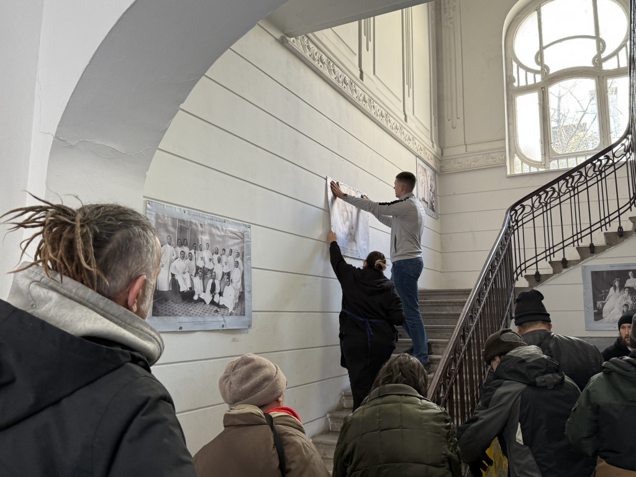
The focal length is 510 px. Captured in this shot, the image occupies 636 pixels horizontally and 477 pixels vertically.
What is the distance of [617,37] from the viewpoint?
827cm

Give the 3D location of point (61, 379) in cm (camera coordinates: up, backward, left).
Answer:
(-23, -87, 42)

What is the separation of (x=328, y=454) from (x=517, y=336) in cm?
223

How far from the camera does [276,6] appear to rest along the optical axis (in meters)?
2.22

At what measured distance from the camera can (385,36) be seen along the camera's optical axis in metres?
6.76

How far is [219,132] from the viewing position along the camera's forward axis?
12.2ft

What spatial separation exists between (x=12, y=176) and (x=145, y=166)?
541 mm

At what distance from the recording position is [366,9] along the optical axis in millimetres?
4296

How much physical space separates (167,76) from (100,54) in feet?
0.97

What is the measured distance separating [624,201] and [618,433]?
6.53m

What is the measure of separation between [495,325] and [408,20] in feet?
17.0

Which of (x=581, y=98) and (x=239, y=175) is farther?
(x=581, y=98)

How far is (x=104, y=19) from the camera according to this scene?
2.05 metres

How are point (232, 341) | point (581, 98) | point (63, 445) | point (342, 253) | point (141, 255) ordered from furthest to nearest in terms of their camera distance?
point (581, 98), point (342, 253), point (232, 341), point (141, 255), point (63, 445)

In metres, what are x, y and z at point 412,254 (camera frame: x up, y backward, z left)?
(-0.15, -4.81, -0.89)

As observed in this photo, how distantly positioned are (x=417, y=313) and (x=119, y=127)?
3057 millimetres

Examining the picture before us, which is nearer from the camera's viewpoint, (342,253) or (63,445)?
(63,445)

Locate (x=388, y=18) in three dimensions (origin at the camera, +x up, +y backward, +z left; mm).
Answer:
(2989, -6934, -960)

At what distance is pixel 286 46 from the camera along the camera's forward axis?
4616 mm

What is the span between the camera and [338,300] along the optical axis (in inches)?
199

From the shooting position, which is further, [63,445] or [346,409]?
[346,409]

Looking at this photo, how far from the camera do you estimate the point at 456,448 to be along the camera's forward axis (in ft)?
7.00

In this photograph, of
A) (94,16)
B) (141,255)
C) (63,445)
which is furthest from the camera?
(94,16)
